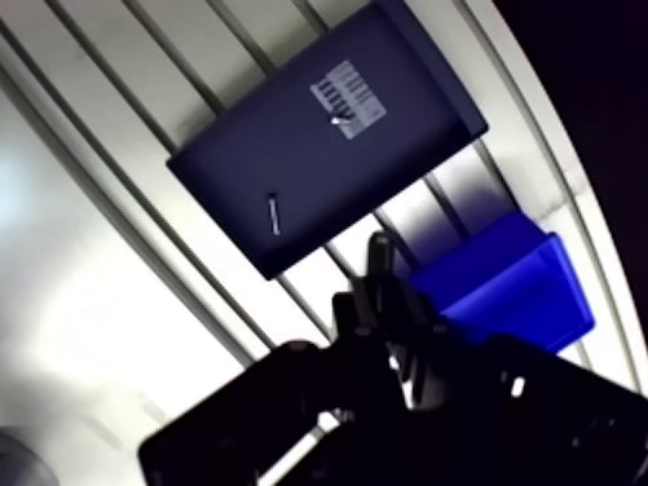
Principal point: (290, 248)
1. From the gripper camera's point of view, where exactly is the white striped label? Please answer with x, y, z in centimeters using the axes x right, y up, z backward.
(3.9, 11.5, -35.5)
